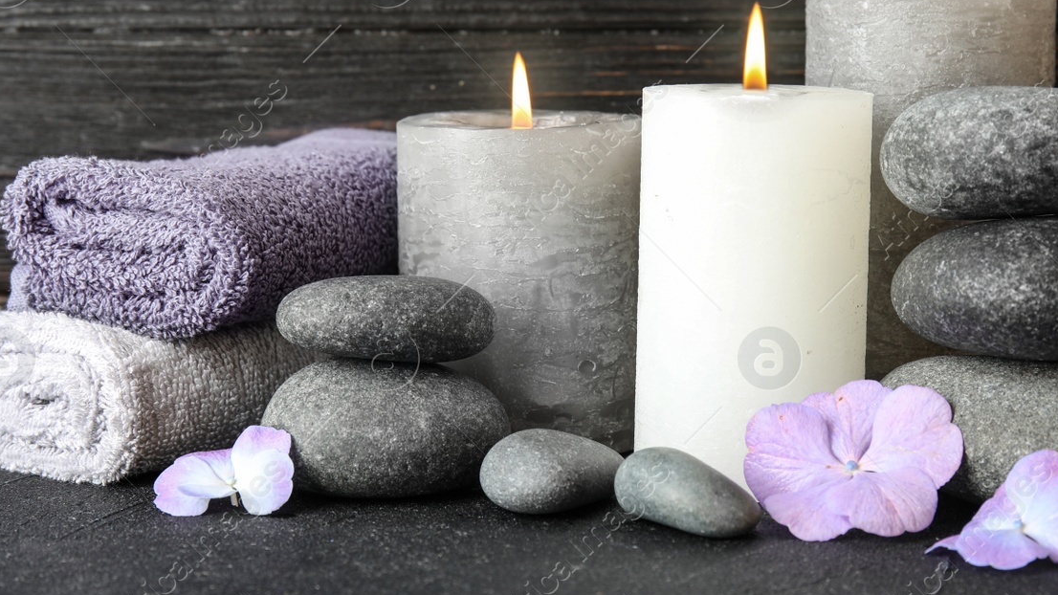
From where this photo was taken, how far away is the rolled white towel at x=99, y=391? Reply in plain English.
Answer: 24.0 inches.
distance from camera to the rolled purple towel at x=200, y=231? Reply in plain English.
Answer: Roughly 24.4 inches from the viewpoint.
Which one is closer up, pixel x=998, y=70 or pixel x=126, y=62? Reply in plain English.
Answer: Pixel x=998, y=70 is closer.
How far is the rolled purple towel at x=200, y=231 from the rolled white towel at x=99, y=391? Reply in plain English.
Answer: Roughly 2.3 inches in a straight line.
